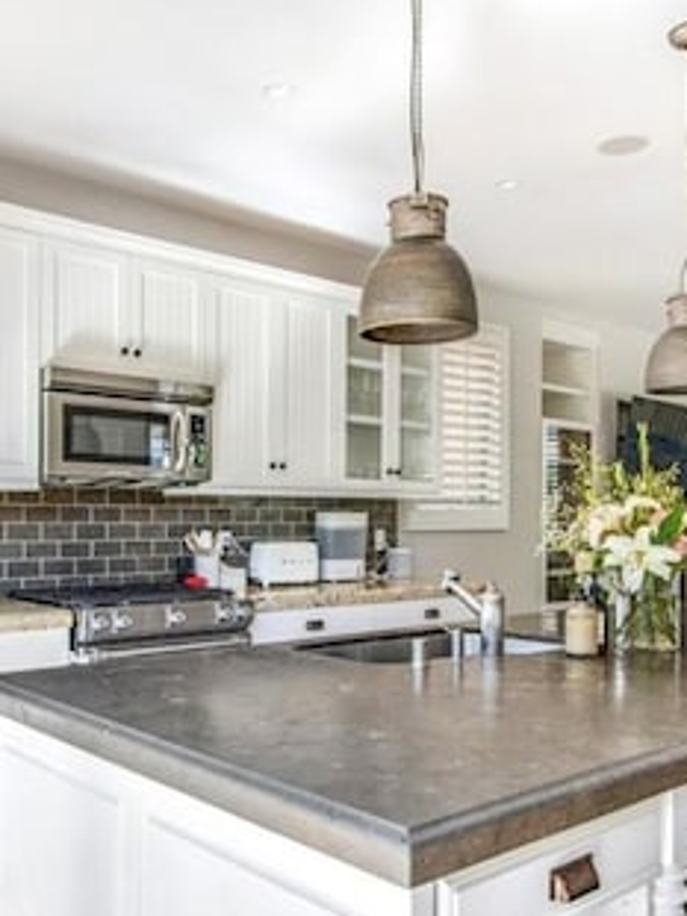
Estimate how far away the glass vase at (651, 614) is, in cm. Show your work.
Endpoints: (650, 578), (650, 653)
Real span ≈ 18.3 cm
Span in the image = 653 − 578 = 75 px
Focal length ≈ 950 px
Depth = focal length × real span ÷ span in the image = 950 × 18.3 ÷ 75 = 231.8 cm
